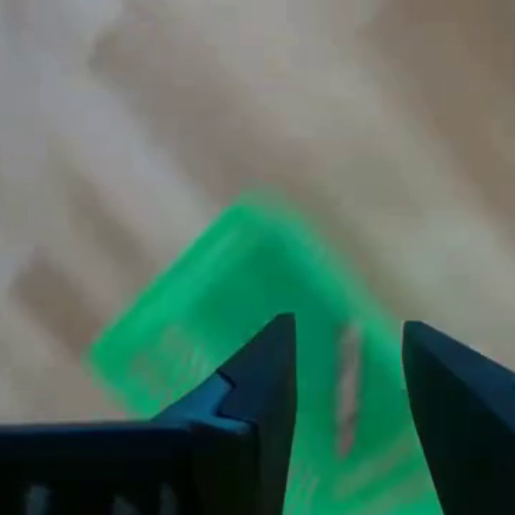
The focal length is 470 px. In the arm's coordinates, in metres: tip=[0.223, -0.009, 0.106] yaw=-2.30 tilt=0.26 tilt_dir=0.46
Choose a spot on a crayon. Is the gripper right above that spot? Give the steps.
Crayon: at (348, 378)
Going straight down, the gripper lands at: (401, 234)
Offset right in the picture: about -0.023 m
Offset up in the picture: about -0.075 m
Picture right, in the arm's axes = (cos(yaw), sin(yaw)) = (cos(-2.30), sin(-2.30)) = (-0.666, -0.746)
Picture up, in the arm's axes = (-sin(yaw), cos(yaw)) = (0.746, -0.666)
Move = offset right * picture right + offset up * picture up = -0.023 * (-0.666, -0.746) + (-0.075) * (0.746, -0.666) = (-0.041, 0.067) m
Goal = tip + move = (0.223, -0.009) + (-0.041, 0.067) = (0.182, 0.058) m
Length of the move = sqrt((-0.041)^2 + 0.067^2) = 0.079 m
Lined up (within 0.02 m)? 0.079 >= 0.02, so no
